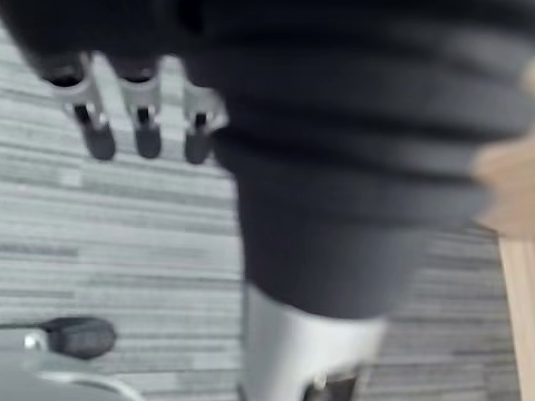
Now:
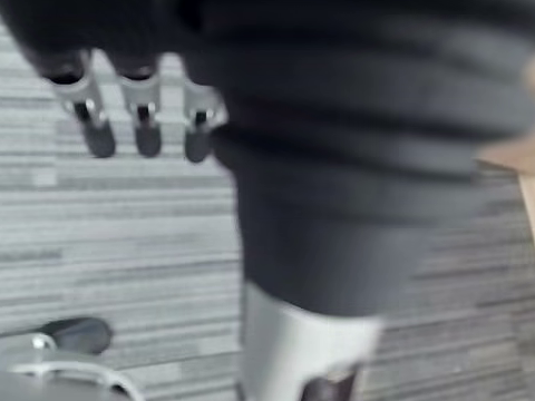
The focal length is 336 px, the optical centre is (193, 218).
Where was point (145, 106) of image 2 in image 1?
on the gripper
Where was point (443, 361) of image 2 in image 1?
out of view
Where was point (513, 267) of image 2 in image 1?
[487, 321]
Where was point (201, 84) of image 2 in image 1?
on the gripper
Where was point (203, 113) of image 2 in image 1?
on the gripper
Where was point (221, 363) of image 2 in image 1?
[214, 379]
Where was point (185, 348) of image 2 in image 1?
[183, 359]
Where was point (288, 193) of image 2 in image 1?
on the gripper
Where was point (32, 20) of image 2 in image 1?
on the gripper
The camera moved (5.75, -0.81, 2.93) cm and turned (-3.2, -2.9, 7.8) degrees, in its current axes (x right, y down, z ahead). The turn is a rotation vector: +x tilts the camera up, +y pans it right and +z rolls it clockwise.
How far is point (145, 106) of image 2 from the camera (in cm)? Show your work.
Match in image 1: it moves with the camera, so can't triangulate
Estimated depth ≈ 15.1 cm
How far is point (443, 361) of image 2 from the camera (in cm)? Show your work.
Match in image 1: out of view, so can't triangulate
Estimated depth ≈ 68.9 cm
